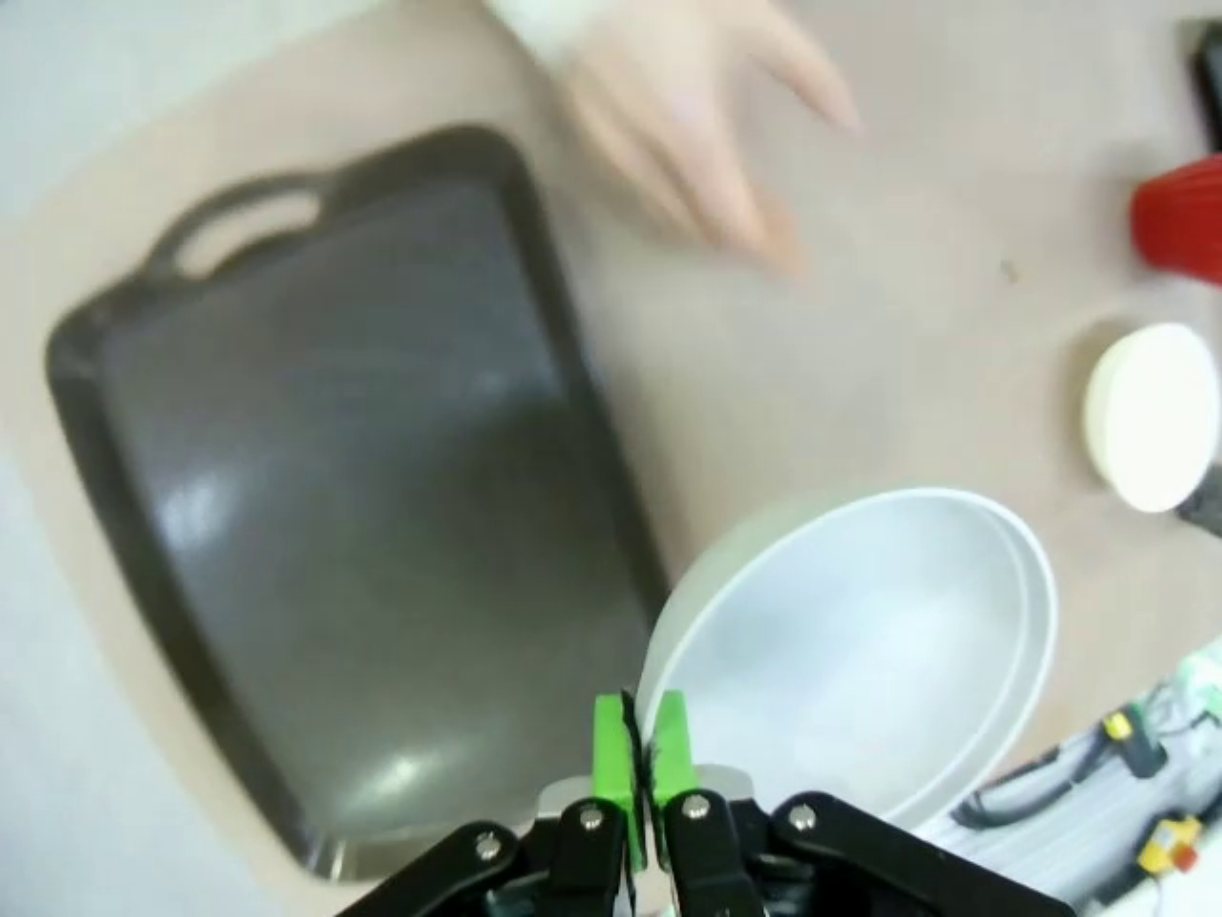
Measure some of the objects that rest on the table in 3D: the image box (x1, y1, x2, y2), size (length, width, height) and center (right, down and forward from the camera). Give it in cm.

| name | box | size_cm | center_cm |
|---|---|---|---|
| black baking tray | [46, 126, 664, 879] | [38.1, 28.4, 2.1] | [-12.7, 5.2, 33.7] |

